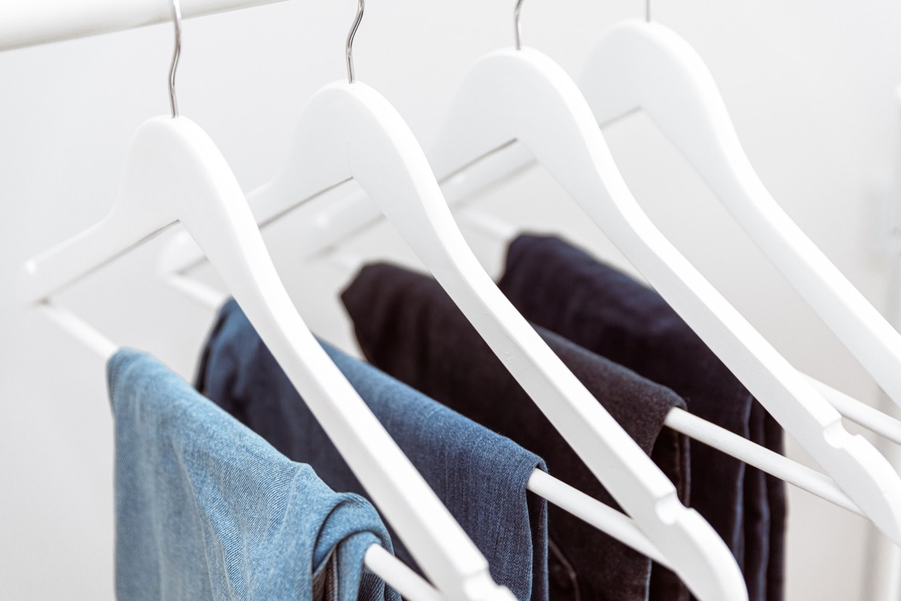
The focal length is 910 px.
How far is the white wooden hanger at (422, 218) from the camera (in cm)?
43.3
